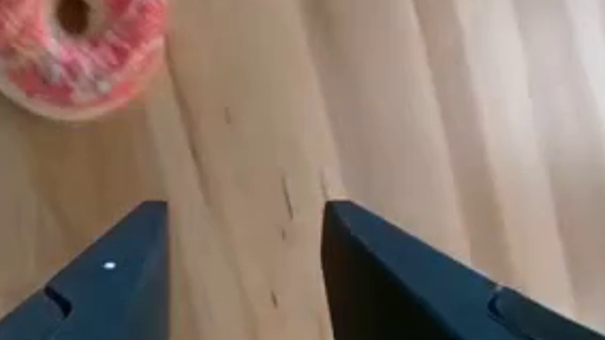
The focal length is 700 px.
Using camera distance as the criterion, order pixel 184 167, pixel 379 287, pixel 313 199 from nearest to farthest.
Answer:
pixel 379 287 → pixel 184 167 → pixel 313 199

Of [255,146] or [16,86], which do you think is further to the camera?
[255,146]

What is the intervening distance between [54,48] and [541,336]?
0.12 meters

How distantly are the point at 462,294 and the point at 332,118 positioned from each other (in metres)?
0.14

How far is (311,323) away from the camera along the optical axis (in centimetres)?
22.1

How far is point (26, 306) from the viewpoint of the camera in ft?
0.23

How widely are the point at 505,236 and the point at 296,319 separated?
9.1 centimetres

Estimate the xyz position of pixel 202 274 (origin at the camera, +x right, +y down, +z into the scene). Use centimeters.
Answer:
(-2.9, 3.0, 19.8)

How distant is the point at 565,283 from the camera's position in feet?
0.93

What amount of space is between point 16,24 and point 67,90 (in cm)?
1.9

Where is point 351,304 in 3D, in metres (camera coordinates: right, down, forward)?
(0.006, 0.017, 0.095)

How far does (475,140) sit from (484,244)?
3.7 centimetres

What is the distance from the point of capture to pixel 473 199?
255mm

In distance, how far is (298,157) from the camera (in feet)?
0.70

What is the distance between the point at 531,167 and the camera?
271 millimetres

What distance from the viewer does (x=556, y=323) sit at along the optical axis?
0.07 meters

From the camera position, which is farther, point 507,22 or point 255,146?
point 507,22

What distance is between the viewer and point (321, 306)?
22.3cm

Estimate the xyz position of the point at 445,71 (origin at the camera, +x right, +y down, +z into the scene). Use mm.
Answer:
(47, -34, 245)

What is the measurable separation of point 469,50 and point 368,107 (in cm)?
4.8

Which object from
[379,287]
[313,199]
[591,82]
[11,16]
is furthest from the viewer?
[591,82]

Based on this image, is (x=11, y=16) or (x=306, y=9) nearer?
(x=11, y=16)

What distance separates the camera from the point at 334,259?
10.1 centimetres
